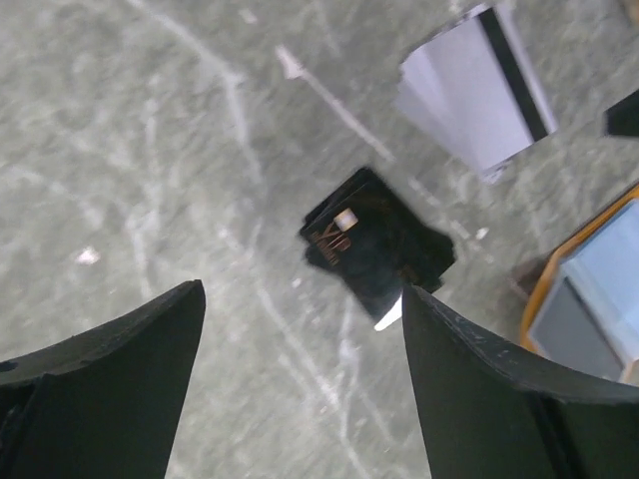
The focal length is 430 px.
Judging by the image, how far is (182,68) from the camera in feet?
0.858

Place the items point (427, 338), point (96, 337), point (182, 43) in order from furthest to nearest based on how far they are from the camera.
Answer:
point (182, 43) > point (427, 338) > point (96, 337)

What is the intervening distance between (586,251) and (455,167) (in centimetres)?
10.3

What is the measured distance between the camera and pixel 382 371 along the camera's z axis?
0.302m

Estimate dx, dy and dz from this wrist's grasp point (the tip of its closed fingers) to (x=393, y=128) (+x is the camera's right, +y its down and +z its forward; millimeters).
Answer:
(53, -89, 124)

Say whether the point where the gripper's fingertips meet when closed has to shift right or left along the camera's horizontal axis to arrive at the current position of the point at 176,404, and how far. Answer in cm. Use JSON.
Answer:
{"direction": "left", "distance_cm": 3.5}

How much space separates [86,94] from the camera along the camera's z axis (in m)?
0.262

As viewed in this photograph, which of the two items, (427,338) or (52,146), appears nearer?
(427,338)

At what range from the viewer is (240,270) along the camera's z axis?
0.285 meters

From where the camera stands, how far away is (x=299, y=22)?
260 mm

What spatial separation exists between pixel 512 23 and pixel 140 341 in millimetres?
281

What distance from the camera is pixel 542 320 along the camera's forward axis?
269 millimetres

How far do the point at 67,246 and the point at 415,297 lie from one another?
9.54 inches

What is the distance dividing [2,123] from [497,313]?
0.343 m

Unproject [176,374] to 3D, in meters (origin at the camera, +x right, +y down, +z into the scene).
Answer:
(-0.041, 0.038, 0.121)

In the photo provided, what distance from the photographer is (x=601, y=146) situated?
28.1 centimetres

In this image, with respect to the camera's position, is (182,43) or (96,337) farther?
(182,43)

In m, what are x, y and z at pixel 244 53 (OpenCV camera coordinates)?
(-0.046, -0.113, 0.262)

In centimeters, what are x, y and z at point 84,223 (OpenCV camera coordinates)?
(-15.1, -1.1, 27.5)

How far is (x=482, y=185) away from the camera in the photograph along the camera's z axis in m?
0.281

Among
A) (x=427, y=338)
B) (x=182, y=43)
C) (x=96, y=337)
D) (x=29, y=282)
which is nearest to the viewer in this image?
(x=96, y=337)

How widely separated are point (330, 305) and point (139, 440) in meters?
0.201

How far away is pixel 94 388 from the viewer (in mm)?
77

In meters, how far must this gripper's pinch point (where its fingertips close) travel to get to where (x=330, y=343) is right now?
0.158

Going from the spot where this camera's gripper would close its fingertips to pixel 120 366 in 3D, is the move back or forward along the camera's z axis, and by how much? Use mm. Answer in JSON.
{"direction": "back", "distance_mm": 62}

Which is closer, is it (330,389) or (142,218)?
(142,218)

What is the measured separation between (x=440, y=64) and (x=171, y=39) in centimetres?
16.4
